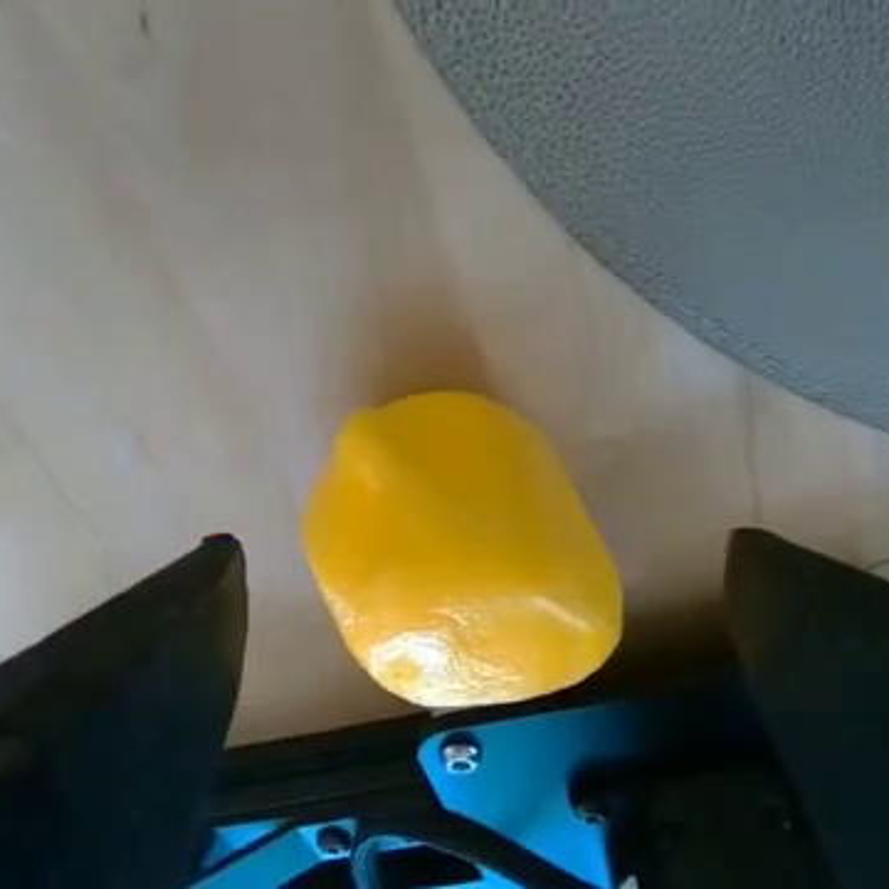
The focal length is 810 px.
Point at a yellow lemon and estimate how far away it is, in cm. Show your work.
Location: (463, 549)
Endpoints: (386, 403), (525, 701)
Span in the image = √((525 - 386)² + (701 - 403)²) = 329 px
Real span ≈ 5.5 cm
Distance = focal length × real span / span in the image = 810 × 5.5 / 329 = 13.5 cm
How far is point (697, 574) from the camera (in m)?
0.178
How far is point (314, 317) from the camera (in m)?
0.143
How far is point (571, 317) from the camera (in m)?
0.142
